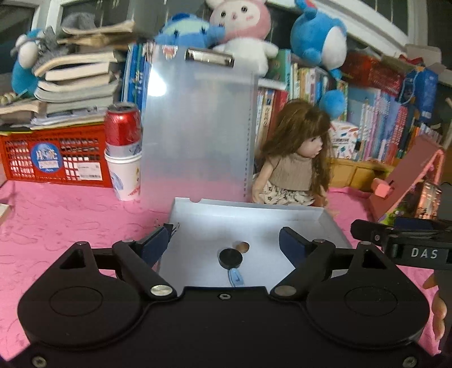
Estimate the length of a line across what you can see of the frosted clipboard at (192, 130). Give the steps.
Real size ≈ 21.8 cm
Edge pixels: (143, 128), (254, 134)
Size in the image = √((254 - 143)² + (134 - 128)²) = 111 px
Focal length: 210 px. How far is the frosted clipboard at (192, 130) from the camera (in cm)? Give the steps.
Depth = focal length × real size / size in the image = 210 × 21.8 / 111 = 41.2 cm
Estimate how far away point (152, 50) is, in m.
0.332
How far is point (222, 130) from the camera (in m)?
0.410
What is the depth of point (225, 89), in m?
0.398
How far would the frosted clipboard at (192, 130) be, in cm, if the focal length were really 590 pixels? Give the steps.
Depth = focal length × real size / size in the image = 590 × 21.8 / 111 = 115.9 cm
